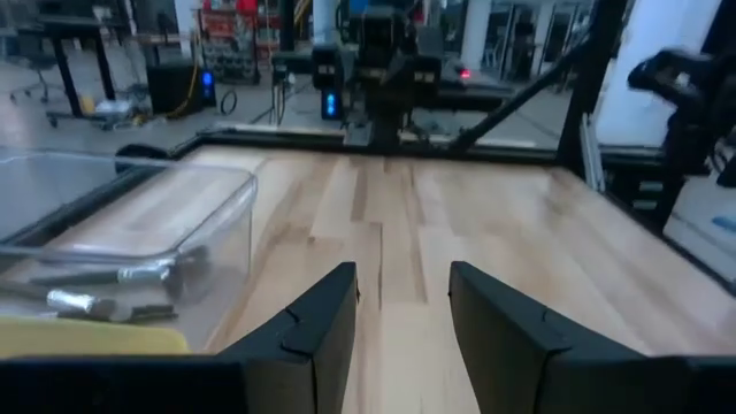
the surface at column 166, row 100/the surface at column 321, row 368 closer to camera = the surface at column 321, row 368
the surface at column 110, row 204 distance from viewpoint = 19.3 inches
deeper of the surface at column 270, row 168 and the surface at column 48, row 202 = the surface at column 270, row 168
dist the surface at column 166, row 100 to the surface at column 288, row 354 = 199.9 inches
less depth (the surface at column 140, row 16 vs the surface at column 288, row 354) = the surface at column 288, row 354
